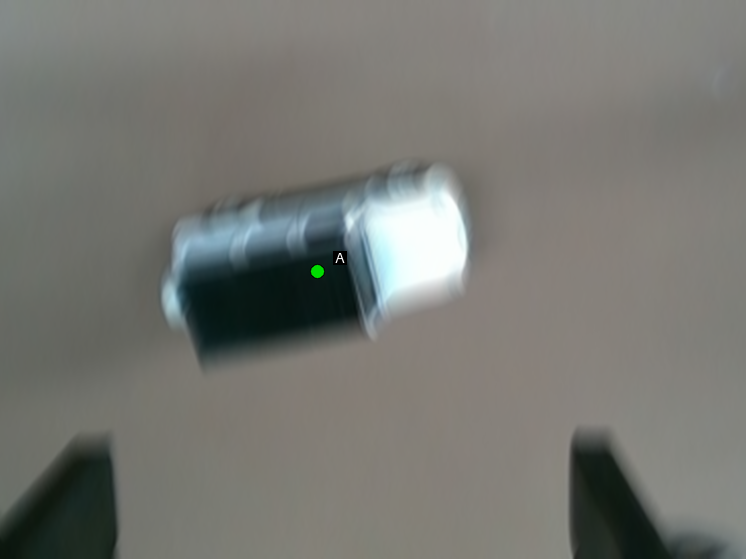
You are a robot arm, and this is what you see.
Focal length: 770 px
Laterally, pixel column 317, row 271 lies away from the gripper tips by 22 mm to the left.
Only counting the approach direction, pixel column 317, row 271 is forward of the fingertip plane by 150 mm.
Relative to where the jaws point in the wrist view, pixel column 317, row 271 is 6 mm up.
